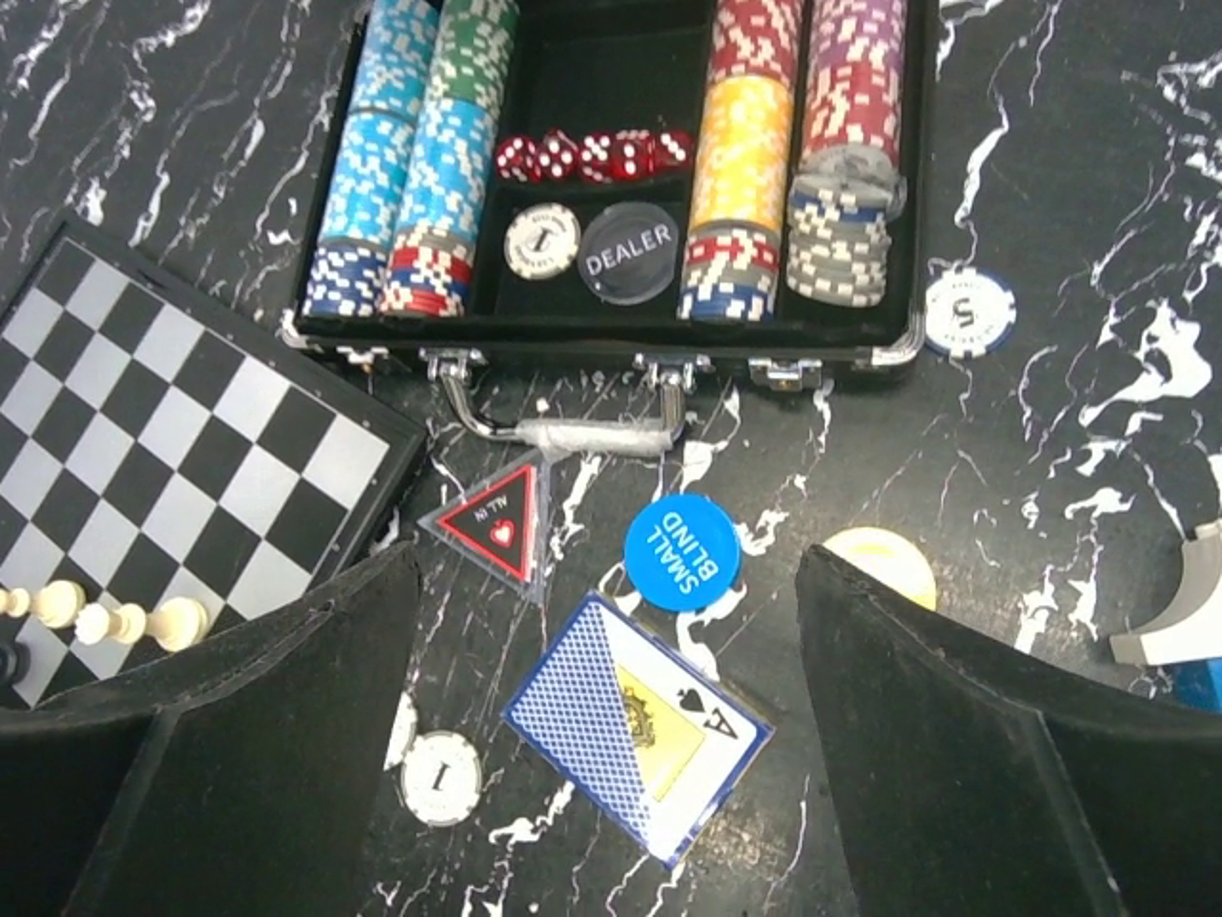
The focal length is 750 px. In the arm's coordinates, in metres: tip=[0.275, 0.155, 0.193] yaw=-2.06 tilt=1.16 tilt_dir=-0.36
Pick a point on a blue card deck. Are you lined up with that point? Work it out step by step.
Blue card deck: at (655, 744)
Spot straight below the gripper: (733, 625)
Offset right in the image ~ -0.029 m
Offset up in the image ~ -0.046 m
Image right, in the arm's axes = (cos(yaw), sin(yaw)) = (cos(-2.06), sin(-2.06)) = (-0.470, -0.883)
Image up, in the arm's axes = (-sin(yaw), cos(yaw)) = (0.883, -0.470)
Move = offset right * image right + offset up * image up = -0.029 * (-0.470, -0.883) + (-0.046) * (0.883, -0.470) = (-0.027, 0.047) m
New position = tip + move = (0.275, 0.155) + (-0.027, 0.047) = (0.248, 0.202) m
Distance to move = sqrt((-0.027)**2 + 0.047**2) = 0.054 m
Lined up (within 0.02 m)? 0.054 >= 0.02, so no
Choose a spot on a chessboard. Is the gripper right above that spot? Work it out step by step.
Chessboard: at (184, 457)
Spot straight below the gripper: (733, 625)
Offset right in the image ~ -0.279 m
Offset up in the image ~ 0.090 m
Image right, in the arm's axes = (cos(yaw), sin(yaw)) = (cos(-2.06), sin(-2.06)) = (-0.470, -0.883)
Image up, in the arm's axes = (-sin(yaw), cos(yaw)) = (0.883, -0.470)
Move = offset right * image right + offset up * image up = -0.279 * (-0.470, -0.883) + 0.090 * (0.883, -0.470) = (0.211, 0.204) m
New position = tip + move = (0.275, 0.155) + (0.211, 0.204) = (0.486, 0.359) m
Distance to move = sqrt(0.211**2 + 0.204**2) = 0.293 m
Lined up (within 0.02 m)? 0.293 >= 0.02, so no
